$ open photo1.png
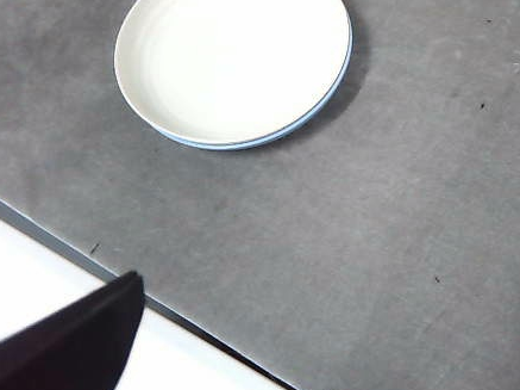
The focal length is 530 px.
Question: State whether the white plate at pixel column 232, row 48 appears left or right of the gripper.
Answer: left

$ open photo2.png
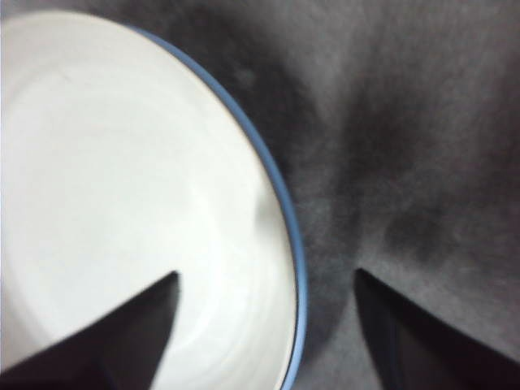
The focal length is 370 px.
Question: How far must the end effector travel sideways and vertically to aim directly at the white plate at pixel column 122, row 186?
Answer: left: 6.8cm; up: 1.3cm

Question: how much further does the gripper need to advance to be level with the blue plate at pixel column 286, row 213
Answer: 1.5cm

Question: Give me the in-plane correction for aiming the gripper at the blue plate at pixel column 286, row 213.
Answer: right: 0.6cm; up: 1.8cm

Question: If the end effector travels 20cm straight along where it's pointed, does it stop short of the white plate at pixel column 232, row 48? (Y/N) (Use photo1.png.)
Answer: Y

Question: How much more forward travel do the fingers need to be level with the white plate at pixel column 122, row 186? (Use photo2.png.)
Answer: 5.7cm

